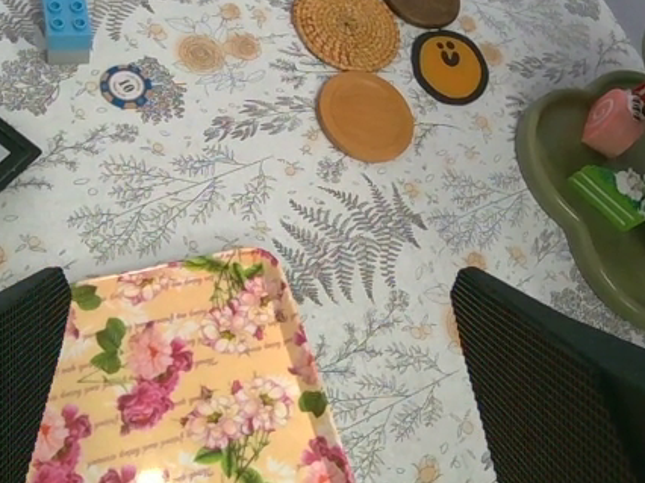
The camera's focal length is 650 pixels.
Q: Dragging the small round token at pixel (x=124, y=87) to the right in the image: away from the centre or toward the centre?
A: toward the centre
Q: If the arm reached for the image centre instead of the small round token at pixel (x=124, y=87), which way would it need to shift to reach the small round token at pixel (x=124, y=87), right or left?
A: left
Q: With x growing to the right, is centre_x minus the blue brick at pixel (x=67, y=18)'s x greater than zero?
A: yes
